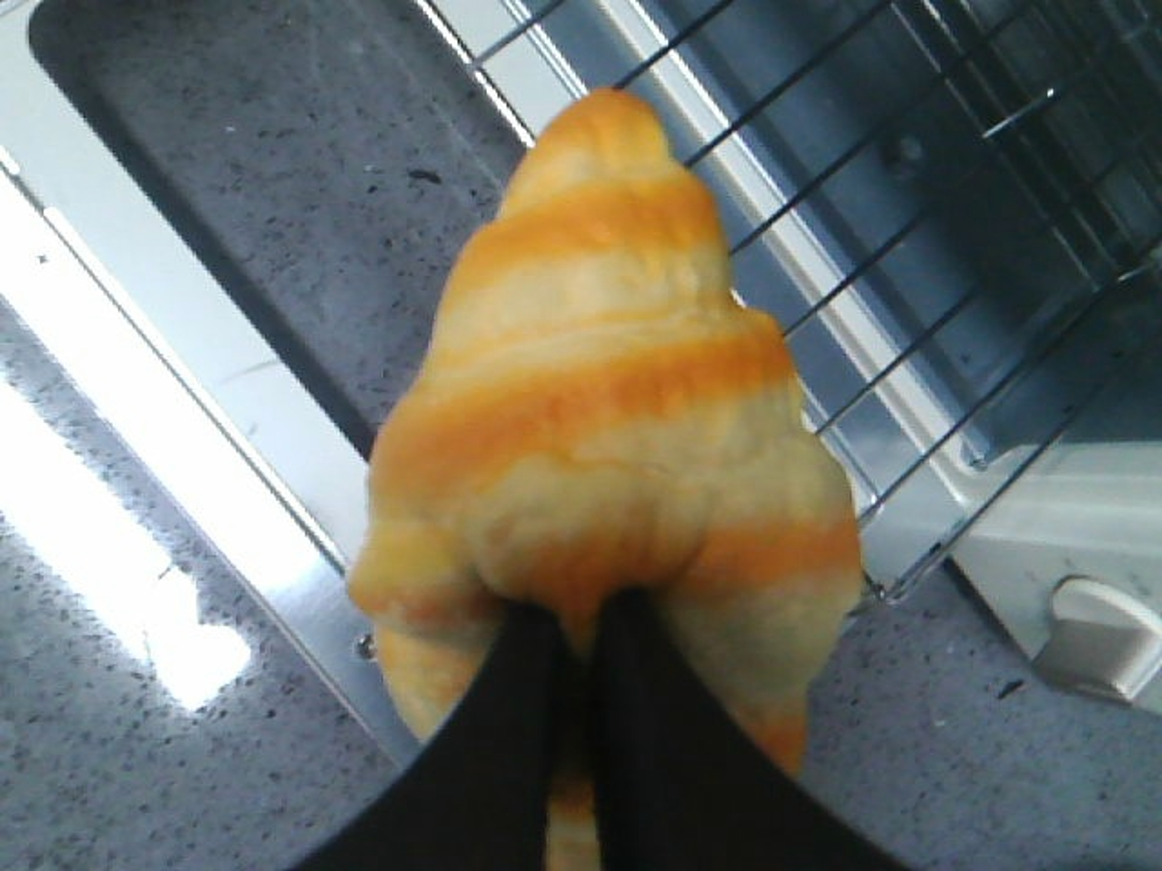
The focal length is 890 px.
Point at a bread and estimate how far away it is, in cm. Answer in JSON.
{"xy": [594, 436], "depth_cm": 12.1}
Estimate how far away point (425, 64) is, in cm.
27.3
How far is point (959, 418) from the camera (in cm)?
27.1
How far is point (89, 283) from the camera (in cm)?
21.4
